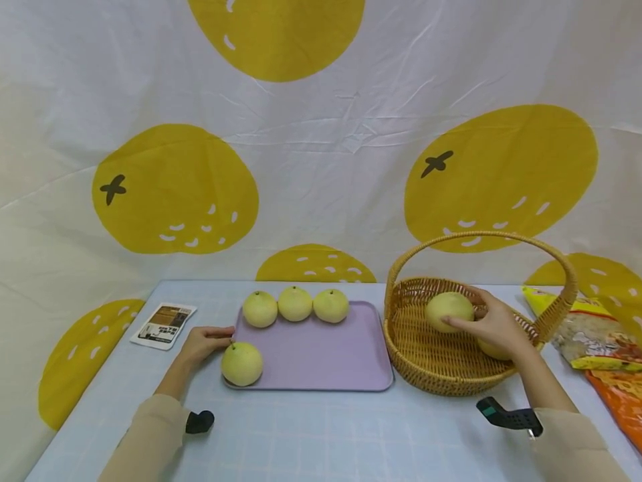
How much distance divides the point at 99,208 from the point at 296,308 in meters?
0.435

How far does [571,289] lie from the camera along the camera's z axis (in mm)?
477

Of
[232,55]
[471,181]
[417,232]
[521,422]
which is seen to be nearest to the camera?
[521,422]

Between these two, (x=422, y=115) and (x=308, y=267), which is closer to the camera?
(x=422, y=115)

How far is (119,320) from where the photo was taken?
625mm

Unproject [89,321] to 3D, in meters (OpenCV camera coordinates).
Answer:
(-0.433, 0.169, 0.541)

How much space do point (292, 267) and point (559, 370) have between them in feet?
1.807

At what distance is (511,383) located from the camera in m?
0.559

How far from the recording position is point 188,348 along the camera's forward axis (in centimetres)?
53.0

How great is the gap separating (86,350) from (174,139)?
46.7cm

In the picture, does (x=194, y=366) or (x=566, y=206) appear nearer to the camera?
(x=194, y=366)

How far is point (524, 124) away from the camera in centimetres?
55.7

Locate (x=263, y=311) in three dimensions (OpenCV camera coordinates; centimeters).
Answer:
(-11.8, 16.0, 62.8)

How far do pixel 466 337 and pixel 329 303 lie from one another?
27.5 centimetres

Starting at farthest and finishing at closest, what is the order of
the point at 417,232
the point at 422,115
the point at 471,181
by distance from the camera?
the point at 417,232, the point at 471,181, the point at 422,115

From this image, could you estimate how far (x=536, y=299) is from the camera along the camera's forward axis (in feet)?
2.283

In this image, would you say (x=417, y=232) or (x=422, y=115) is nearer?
(x=422, y=115)

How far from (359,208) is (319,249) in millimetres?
147

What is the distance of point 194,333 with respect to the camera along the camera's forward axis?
567 millimetres

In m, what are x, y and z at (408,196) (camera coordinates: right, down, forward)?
(0.171, -0.097, 0.629)

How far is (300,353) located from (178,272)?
0.398 metres

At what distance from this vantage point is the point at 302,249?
0.728 m

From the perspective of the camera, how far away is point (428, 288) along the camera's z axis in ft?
2.304
